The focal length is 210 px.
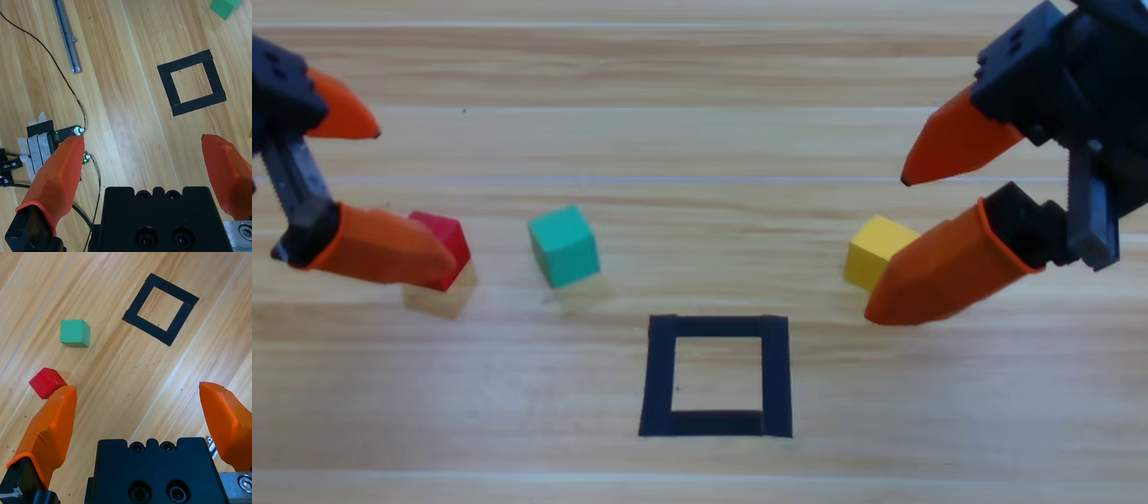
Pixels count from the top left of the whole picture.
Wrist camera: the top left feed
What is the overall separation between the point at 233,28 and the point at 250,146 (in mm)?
223

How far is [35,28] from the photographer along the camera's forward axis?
42.9 centimetres

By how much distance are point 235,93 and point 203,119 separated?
75 mm

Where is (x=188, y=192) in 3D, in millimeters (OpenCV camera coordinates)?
(25, 26, 80)

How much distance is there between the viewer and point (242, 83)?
0.370 metres

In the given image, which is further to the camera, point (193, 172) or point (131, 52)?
point (131, 52)

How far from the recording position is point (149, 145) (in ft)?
1.268

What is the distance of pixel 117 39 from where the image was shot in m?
0.406

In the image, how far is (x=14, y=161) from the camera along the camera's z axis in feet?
1.345

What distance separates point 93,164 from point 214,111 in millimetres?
250

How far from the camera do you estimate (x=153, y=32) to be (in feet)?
1.304

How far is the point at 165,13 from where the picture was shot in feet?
1.299

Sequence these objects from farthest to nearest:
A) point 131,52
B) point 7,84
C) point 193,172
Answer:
point 7,84 > point 131,52 > point 193,172

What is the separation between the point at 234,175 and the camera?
100mm

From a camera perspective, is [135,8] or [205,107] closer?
[205,107]

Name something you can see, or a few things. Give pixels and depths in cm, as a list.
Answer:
- green cube (224, 8): 35.8 cm
- black tape square (192, 82): 38.2 cm

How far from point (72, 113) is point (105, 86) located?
0.083 m

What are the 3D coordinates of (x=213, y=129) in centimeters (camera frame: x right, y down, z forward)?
(16.3, 0.6, 37.2)
